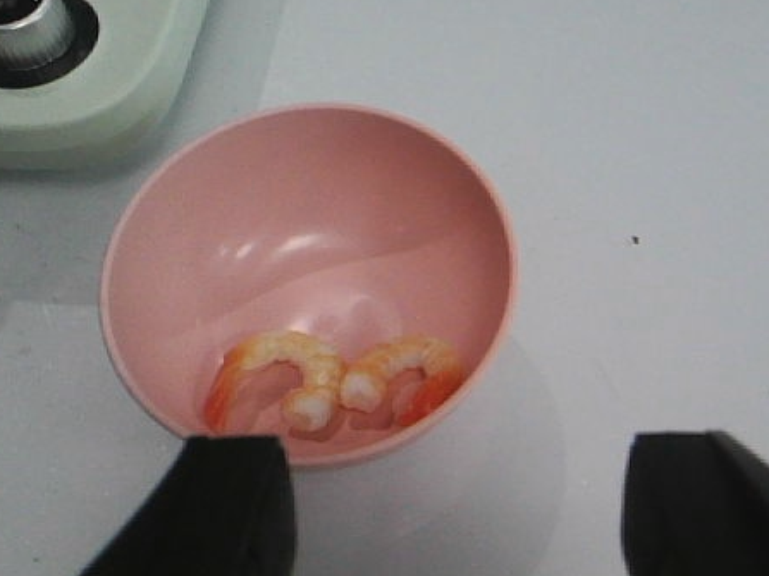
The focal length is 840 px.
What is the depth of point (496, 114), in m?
0.381
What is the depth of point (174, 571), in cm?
8.3
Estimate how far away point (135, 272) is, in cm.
28.2
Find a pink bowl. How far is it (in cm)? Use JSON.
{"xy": [338, 224], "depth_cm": 33.2}
